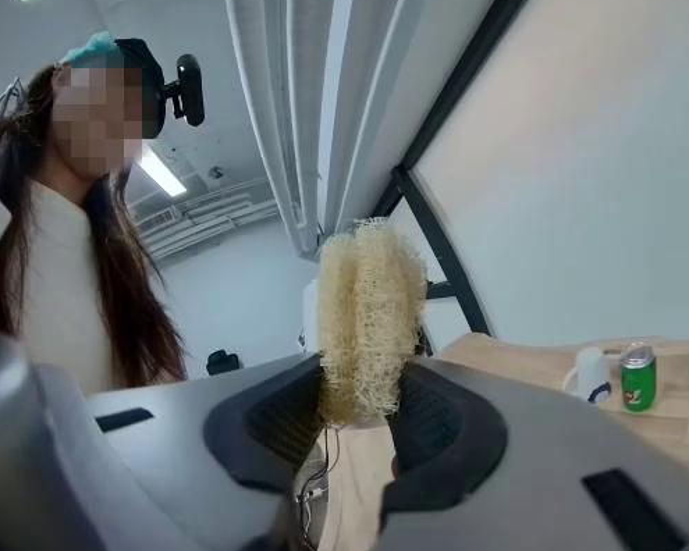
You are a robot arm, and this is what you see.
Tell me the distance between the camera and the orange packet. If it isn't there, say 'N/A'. N/A
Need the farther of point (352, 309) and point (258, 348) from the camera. Point (258, 348).
